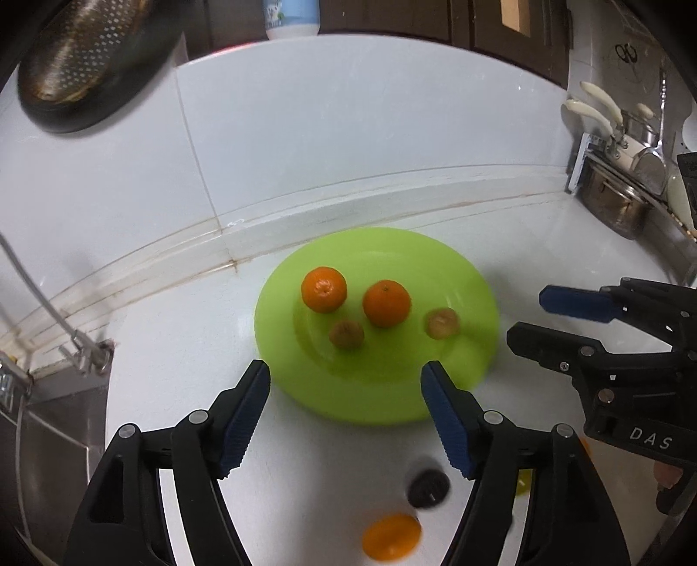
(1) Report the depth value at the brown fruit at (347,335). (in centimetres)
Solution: 20.4 cm
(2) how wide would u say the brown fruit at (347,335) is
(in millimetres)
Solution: 27 mm
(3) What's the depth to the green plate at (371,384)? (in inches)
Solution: 7.5 in
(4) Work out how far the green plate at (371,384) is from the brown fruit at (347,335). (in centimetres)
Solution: 4.2 cm
